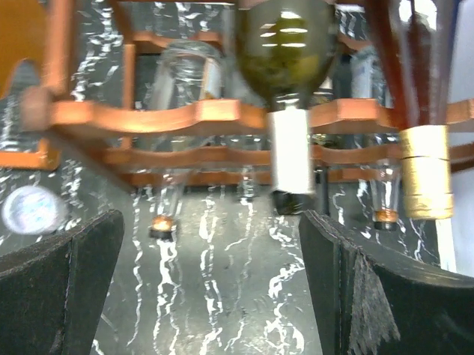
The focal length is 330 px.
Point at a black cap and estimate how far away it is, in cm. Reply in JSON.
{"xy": [290, 203], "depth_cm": 20.8}
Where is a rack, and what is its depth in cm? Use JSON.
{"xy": [79, 124], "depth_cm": 20.5}
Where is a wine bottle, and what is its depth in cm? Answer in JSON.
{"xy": [287, 29], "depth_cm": 19.8}
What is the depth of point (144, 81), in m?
0.489
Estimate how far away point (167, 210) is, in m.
0.450
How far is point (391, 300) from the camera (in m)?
0.069
